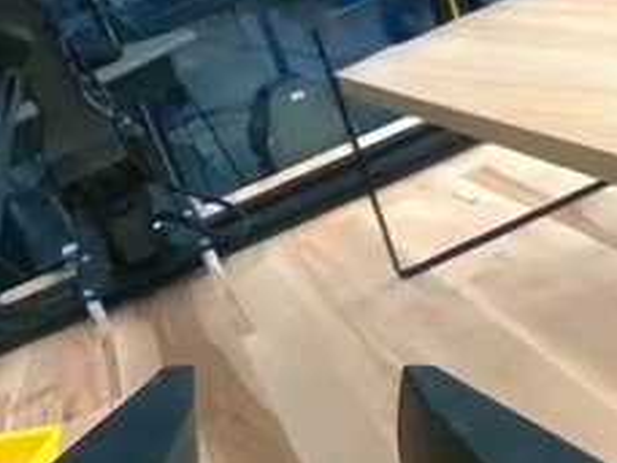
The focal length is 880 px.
Estimate depth: point x=388, y=142.
1) 56.3 centimeters
2) 130.7 centimeters
3) 199.0 centimeters
4) 85.8 centimeters
Answer:
4) 85.8 centimeters
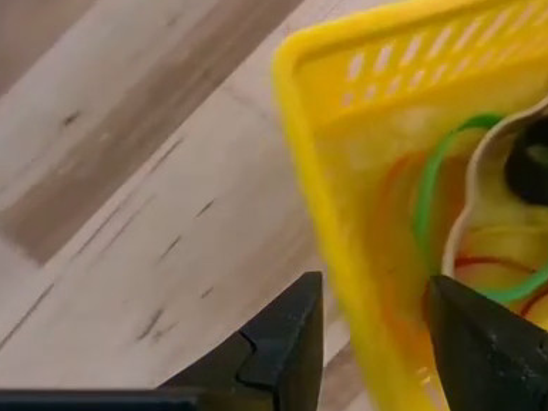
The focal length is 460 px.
Estimate depth: point x=339, y=0.
1) 4.2 centimeters
2) 7.9 centimeters
3) 15.0 centimeters
4) 28.2 centimeters
Answer:
3) 15.0 centimeters
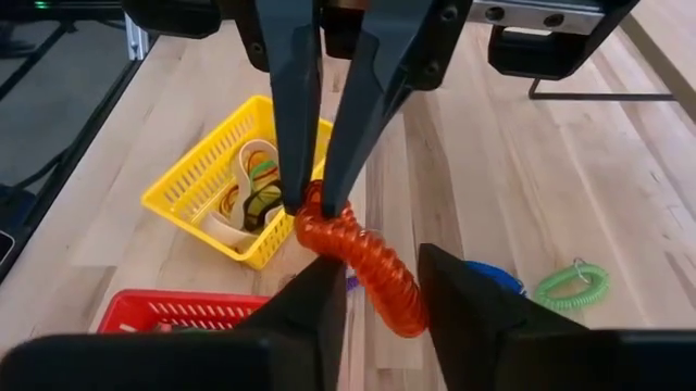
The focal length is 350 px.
Estimate depth: the green coil at x=573, y=284.
1) 130.9 centimeters
2) 14.1 centimeters
3) 29.7 centimeters
4) 62.3 centimeters
Answer:
3) 29.7 centimeters
